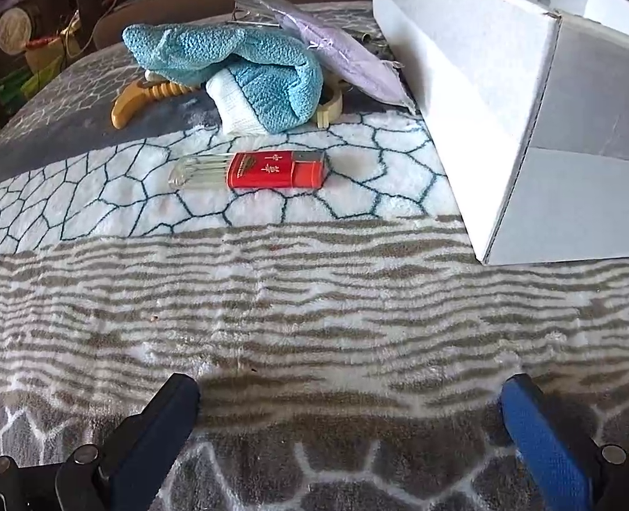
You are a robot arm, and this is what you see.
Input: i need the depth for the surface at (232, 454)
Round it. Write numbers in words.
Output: nine centimetres
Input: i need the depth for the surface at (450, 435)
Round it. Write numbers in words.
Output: nine centimetres
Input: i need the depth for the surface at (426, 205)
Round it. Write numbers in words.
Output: fifteen centimetres
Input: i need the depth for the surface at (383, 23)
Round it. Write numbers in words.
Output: thirty centimetres
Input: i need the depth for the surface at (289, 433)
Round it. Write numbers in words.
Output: ten centimetres
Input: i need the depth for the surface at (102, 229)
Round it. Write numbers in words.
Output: sixteen centimetres
